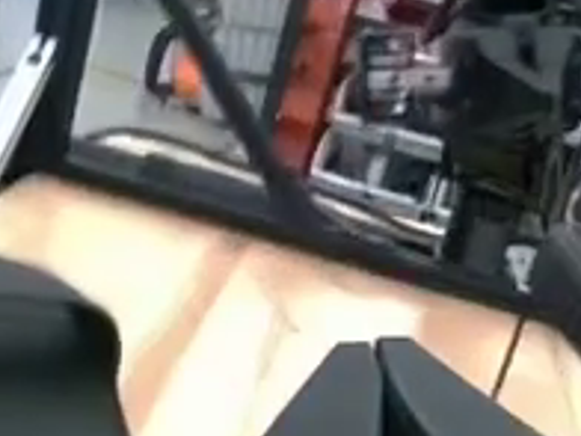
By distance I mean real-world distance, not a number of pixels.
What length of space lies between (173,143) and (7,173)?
7.75 inches

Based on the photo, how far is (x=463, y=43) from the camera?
575 millimetres

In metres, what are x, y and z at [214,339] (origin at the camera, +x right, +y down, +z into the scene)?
(-0.044, 0.070, 0.560)

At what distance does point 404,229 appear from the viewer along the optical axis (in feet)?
2.698

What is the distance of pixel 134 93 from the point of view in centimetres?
374.7

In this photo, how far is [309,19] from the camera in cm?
252.9

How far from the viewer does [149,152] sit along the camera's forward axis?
79.4cm

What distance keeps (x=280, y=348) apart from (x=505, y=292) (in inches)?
9.22

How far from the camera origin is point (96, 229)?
0.671 meters

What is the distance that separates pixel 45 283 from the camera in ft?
1.442

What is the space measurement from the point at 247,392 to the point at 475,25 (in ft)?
0.846

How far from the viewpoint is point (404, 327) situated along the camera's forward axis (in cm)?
64.8

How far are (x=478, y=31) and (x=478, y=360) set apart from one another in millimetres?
212

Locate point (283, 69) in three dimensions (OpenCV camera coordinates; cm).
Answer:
(-2.2, -39.8, 257.9)

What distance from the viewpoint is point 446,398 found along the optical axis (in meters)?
0.088

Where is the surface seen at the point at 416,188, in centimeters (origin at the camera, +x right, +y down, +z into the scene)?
(29.2, -7.0, 224.8)

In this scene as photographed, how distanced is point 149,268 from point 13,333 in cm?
22.4
